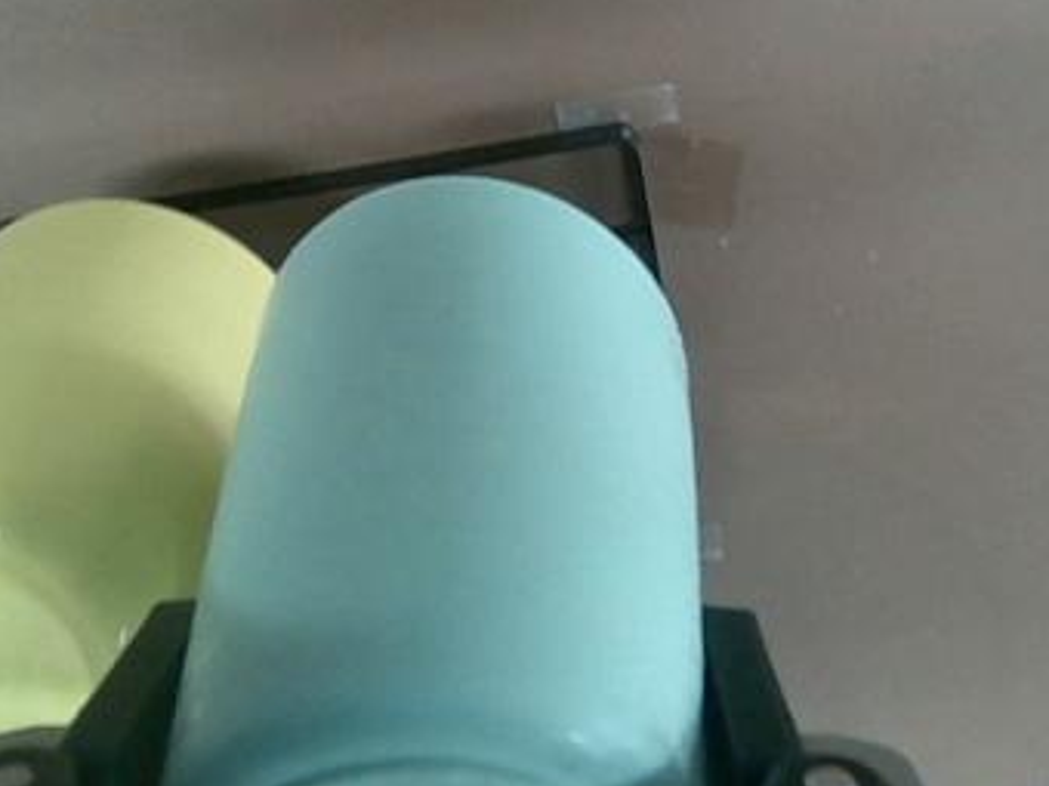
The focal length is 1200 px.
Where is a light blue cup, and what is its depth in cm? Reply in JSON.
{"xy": [433, 747], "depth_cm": 10.9}
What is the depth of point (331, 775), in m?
0.11
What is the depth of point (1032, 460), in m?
0.33
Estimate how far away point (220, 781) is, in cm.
11.3
